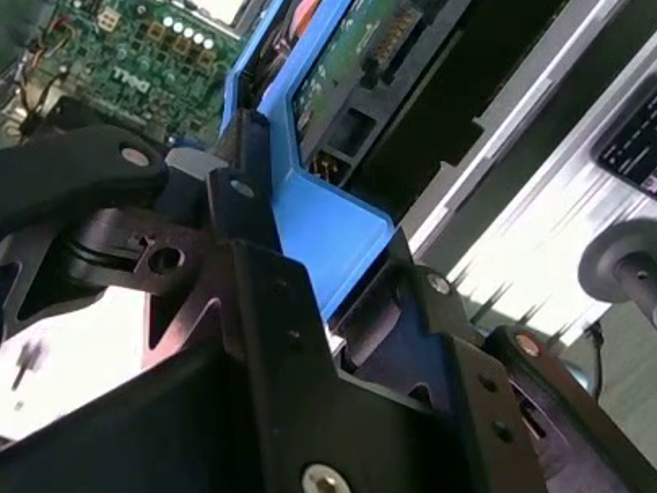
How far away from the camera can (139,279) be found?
10.7cm

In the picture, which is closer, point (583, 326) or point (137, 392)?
point (137, 392)

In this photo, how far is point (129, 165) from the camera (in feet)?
0.34

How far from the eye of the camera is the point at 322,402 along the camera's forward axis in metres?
0.08

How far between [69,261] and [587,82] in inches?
10.29

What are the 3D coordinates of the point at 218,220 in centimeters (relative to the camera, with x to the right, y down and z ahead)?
(-1.8, -0.4, 10.5)

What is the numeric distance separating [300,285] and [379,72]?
5.5 cm

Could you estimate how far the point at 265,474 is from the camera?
0.211 feet

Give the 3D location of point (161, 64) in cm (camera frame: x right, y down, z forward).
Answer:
(-11.2, -12.3, 42.0)

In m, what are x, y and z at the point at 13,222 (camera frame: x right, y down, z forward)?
(-0.041, -0.003, 0.081)

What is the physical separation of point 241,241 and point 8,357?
54.1cm

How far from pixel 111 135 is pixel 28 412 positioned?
1.907 feet

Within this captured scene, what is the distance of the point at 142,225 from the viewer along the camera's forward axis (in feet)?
0.34

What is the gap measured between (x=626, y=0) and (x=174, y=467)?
0.931 feet

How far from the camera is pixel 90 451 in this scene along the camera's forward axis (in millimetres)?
63

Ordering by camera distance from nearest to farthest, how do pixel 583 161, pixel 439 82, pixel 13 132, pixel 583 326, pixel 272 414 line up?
pixel 272 414, pixel 439 82, pixel 13 132, pixel 583 161, pixel 583 326

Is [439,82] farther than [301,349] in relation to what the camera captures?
Yes

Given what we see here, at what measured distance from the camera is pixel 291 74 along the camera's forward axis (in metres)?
0.17

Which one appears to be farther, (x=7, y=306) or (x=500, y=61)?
(x=500, y=61)

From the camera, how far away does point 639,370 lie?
1861 mm

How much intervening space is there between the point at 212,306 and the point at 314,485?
3.5cm

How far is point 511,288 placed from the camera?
0.58 meters

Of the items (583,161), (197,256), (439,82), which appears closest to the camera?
(197,256)
